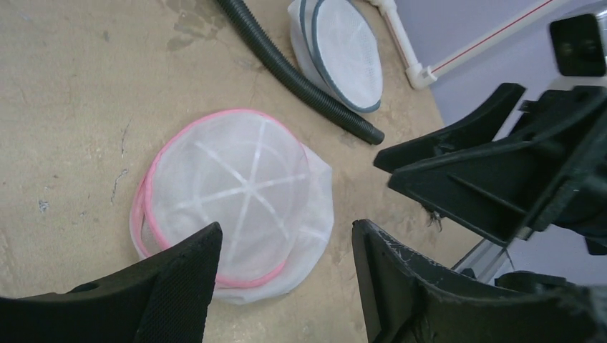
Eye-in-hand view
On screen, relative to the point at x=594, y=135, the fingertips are lower.
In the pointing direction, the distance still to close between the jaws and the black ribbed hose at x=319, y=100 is 0.258 meters.
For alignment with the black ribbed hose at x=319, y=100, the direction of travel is right.
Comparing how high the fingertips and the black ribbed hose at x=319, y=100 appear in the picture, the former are lower.
